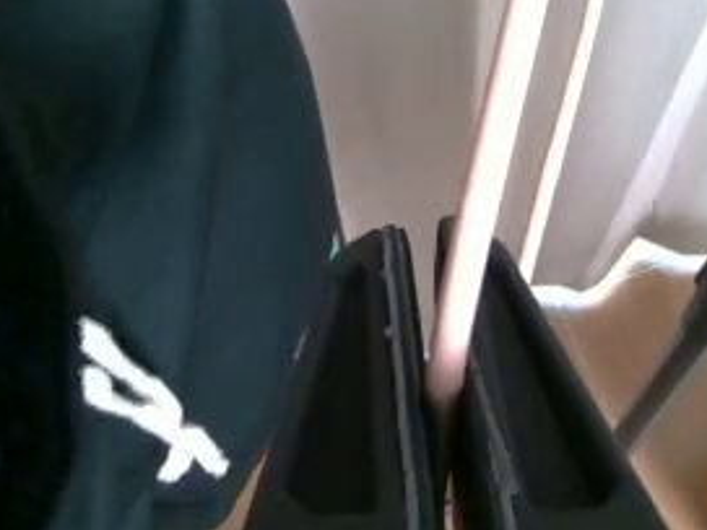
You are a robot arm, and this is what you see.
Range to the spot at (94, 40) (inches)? About 10.9in
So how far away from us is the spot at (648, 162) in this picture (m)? About 0.955m
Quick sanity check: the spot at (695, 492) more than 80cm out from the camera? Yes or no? Yes
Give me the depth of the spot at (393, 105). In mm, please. About 702mm
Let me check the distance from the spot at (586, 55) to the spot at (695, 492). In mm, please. About 681mm
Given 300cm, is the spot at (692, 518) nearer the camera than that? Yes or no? Yes
